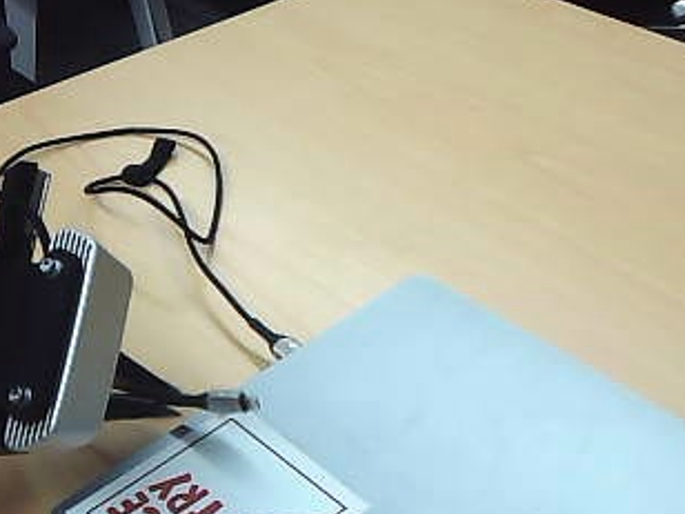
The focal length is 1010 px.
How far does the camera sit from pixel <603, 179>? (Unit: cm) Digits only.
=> 65
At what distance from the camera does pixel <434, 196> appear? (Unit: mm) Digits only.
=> 640
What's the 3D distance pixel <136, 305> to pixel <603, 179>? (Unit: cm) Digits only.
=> 30
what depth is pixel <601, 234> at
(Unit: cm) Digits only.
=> 60
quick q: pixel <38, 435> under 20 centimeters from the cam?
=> no
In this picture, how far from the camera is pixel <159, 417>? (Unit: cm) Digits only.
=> 45
